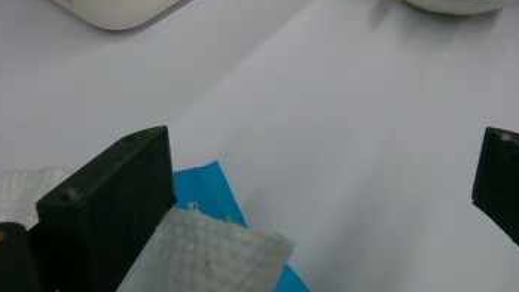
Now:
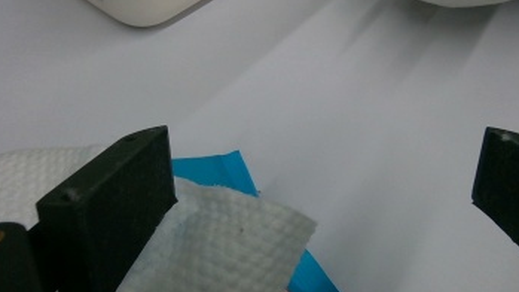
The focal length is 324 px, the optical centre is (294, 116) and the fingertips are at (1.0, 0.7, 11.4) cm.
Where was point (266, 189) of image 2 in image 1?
[250, 199]
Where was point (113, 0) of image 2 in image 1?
[83, 4]
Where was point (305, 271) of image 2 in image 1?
[286, 289]
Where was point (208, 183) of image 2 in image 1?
[182, 201]
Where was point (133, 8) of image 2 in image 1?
[105, 11]
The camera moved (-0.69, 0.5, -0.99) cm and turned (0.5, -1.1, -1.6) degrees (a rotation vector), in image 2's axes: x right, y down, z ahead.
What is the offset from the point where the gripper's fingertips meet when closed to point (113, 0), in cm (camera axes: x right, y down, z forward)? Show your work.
Same point in image 1: (83, 4)
Lens distortion: small
Corrected for the turn = (83, 4) rotated by (-0.5, 1.1, 1.6) degrees = (95, 3)
Shift in x = 95 - 113 = -18 px
Pixels from centre = 95 - 294 = -199 px
Depth = (focal length × move right - pixels from centre × move ahead) / shift = (324 × (-0.69) - (-199) × (-0.99)) / (-18) = (-223.56 - 197.01) / (-18) = -420.57 / (-18) = 23.4 cm
Right of the camera = (x - centre x) × depth / focal length = (113 - 294) × 23.4 / 324 = -13.1 cm
Down from the camera = (y - centre y) × depth / focal length = (0 - 116) × 23.4 / 324 = -8.4 cm
From the fingertips = (right, down, depth) - fingertips = (-13.1, -8.4, 23.4) - (1.0, 0.7, 11.4) = (-14.1, -9.1, 12.0) cm
Between the fingers? no
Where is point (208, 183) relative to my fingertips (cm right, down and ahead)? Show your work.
Same point in image 1: (182, 201)
Lens distortion: small
Corrected for the turn = (182, 201) rotated by (-0.5, 1.1, 1.6) degrees = (186, 200)
Shift in x = 186 - 208 = -22 px
Pixels from centre = 186 - 294 = -108 px
Depth = (focal length × move right - pixels from centre × move ahead) / shift = (324 × (-0.69) - (-108) × (-0.99)) / (-22) = (-223.56 - 106.92) / (-22) = -330.48 / (-22) = 15.0 cm
Right of the camera = (x - centre x) × depth / focal length = (208 - 294) × 15.0 / 324 = -4.0 cm
Down from the camera = (y - centre y) × depth / focal length = (183 - 116) × 15.0 / 324 = 3.1 cm
From the fingertips = (right, down, depth) - fingertips = (-4.0, 3.1, 15.0) - (1.0, 0.7, 11.4) = (-5.0, 2.4, 3.6) cm
Between the fingers? no
